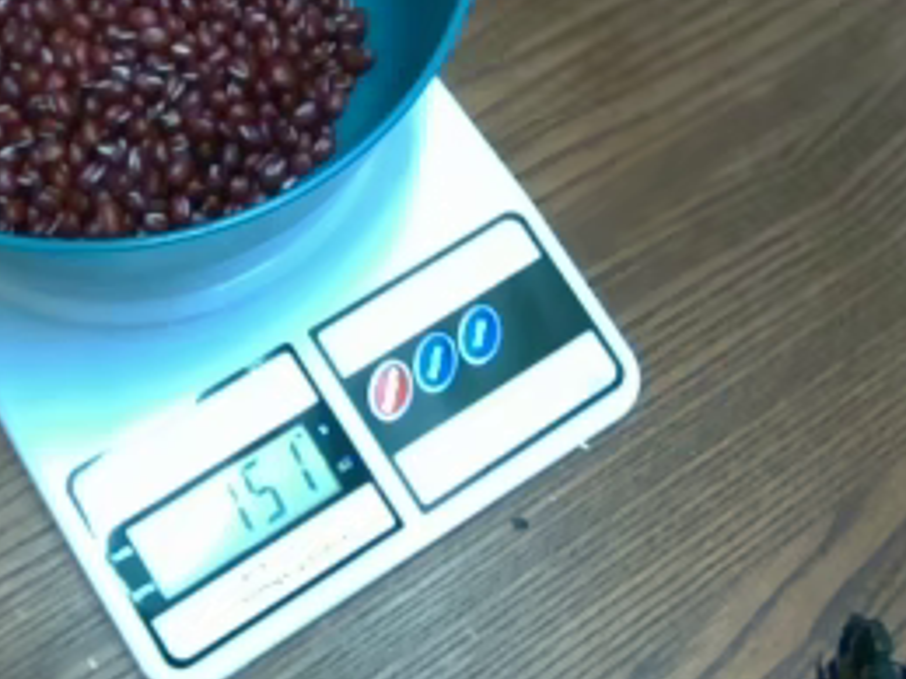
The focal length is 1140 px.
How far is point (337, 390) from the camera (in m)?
0.297
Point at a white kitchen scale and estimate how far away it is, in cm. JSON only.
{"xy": [267, 418], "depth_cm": 29.4}
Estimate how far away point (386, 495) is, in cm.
29.2
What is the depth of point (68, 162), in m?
0.275
